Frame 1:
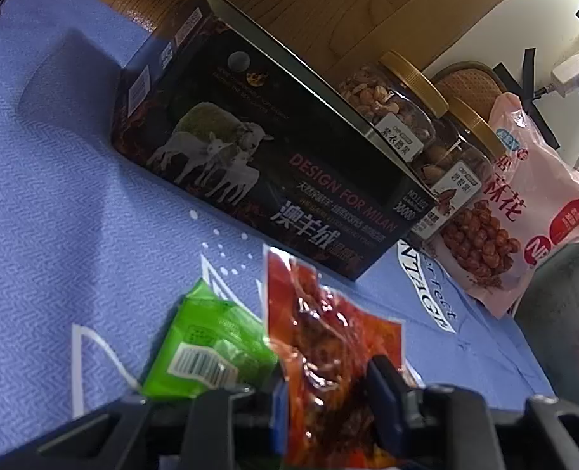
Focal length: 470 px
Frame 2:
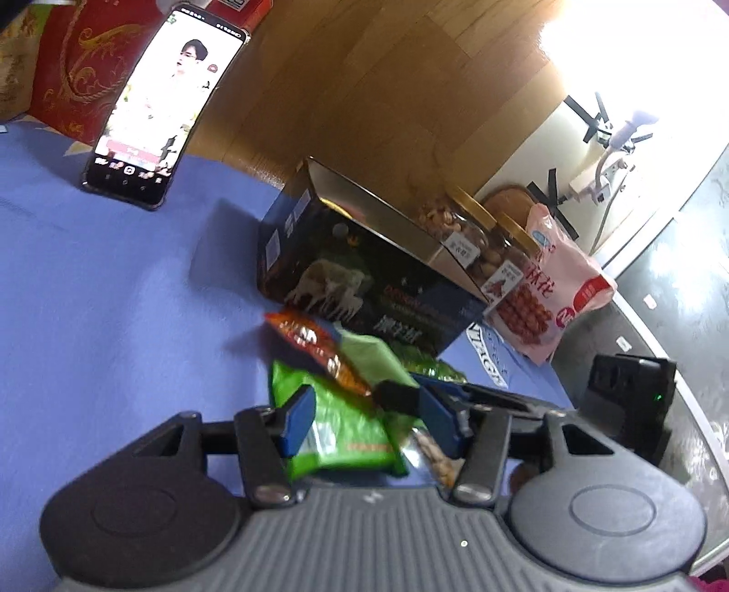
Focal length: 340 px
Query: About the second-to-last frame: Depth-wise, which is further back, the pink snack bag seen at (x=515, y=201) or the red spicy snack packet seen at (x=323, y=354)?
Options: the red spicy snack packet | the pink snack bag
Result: the pink snack bag
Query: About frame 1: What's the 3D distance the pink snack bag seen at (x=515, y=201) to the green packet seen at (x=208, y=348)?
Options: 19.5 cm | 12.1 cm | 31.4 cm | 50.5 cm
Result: 50.5 cm
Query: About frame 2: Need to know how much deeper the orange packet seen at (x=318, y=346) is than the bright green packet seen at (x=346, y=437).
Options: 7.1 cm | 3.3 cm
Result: 3.3 cm
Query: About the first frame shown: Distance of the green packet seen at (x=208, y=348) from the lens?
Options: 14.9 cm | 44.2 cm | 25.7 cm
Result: 14.9 cm
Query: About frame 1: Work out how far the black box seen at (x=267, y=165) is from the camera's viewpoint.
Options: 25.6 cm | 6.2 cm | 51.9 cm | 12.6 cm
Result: 25.6 cm
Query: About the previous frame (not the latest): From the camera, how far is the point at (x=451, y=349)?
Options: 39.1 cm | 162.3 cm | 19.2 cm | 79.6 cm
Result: 39.1 cm
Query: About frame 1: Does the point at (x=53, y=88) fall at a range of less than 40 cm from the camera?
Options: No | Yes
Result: Yes
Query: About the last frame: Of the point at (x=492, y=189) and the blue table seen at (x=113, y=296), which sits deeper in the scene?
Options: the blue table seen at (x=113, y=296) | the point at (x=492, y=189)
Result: the point at (x=492, y=189)
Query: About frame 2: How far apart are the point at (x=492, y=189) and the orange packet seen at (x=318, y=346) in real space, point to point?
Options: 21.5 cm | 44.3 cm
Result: 44.3 cm
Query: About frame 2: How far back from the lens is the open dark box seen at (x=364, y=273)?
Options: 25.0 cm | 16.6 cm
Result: 25.0 cm
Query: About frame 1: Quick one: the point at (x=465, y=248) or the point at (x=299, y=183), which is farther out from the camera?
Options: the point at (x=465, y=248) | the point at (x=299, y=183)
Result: the point at (x=465, y=248)
